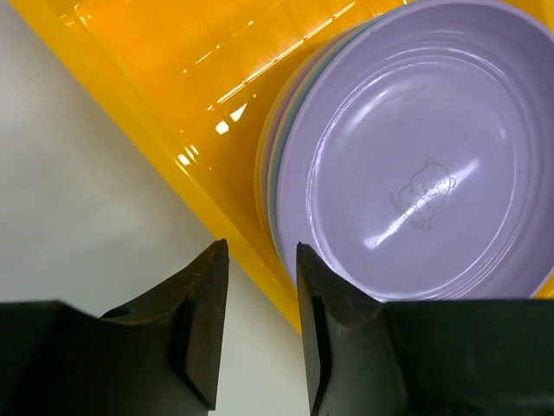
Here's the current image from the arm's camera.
Query: Please identify which of the spot at (252, 347) and the spot at (234, 46) is nearest the camera.
(a) the spot at (234, 46)
(b) the spot at (252, 347)
Result: a
Query: Depth to the spot at (341, 185), please.
(a) 29.9 centimetres
(b) 19.2 centimetres
Result: b
Query: what is the distance from camera to the spot at (511, 274) minus the distance to the spot at (40, 48)
(a) 2.5 centimetres
(b) 4.1 centimetres
Result: b
Query: What distance separates the spot at (234, 46) from the spot at (517, 279)?
(a) 106.7 centimetres
(b) 24.1 centimetres
(c) 50.7 centimetres
(d) 11.4 centimetres
Result: b
Query: What is the depth value of the spot at (517, 279)?
(a) 12.4 centimetres
(b) 22.5 centimetres
Result: b
Query: 14 centimetres — is the spot at (286, 278) closer than that to the camera?
(a) Yes
(b) No
Result: b
Query: What's the 3D distance the spot at (286, 278) to the spot at (40, 48)?
(a) 36.9 centimetres
(b) 19.0 centimetres
(c) 71.7 centimetres
Result: b
